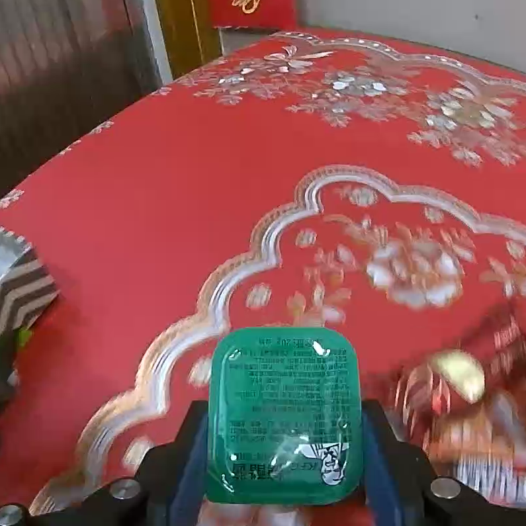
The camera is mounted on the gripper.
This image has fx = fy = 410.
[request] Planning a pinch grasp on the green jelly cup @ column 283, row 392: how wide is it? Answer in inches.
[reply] 1.6
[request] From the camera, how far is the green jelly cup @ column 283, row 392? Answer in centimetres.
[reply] 11.1
